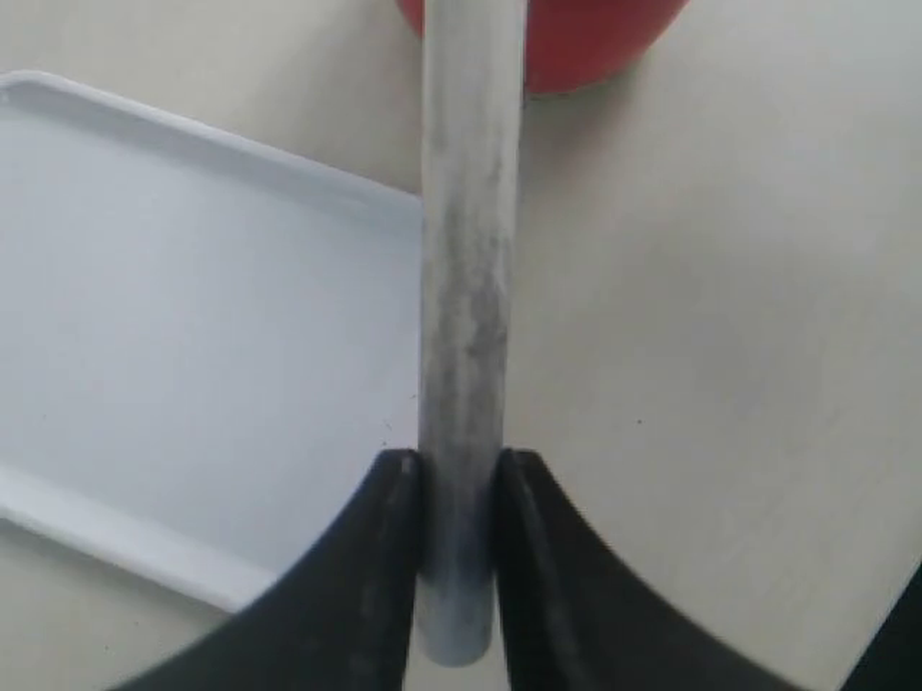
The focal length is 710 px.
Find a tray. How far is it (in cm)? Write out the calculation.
Location: (209, 288)
Endpoints: (201, 599), (210, 128)
Apparent span = √((210 - 201)² + (599 - 128)²) = 471 px
Physical span ≈ 21.0 cm
Distance = focal length · physical span / apparent span = 710 · 21.0 / 471 = 31.7 cm
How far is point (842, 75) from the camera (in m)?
0.32
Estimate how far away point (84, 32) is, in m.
0.35
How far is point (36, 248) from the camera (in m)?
0.33
